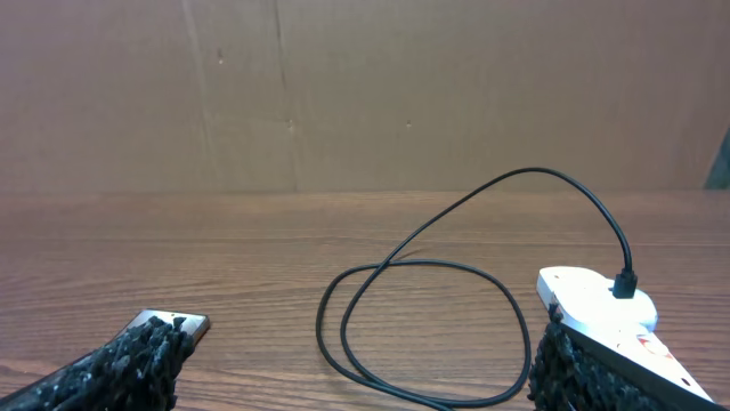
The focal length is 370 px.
**Question:** point column 387, row 323 vs point column 324, row 30, which is further away
a. point column 387, row 323
b. point column 324, row 30
**Answer:** b

**Question:** is point column 102, row 147 further away than 1 metre from cam
a. Yes
b. No
**Answer:** b

**Question:** Work out how far point column 280, row 233 is from the camera's viewpoint.
a. 0.287 metres
b. 0.519 metres
**Answer:** b

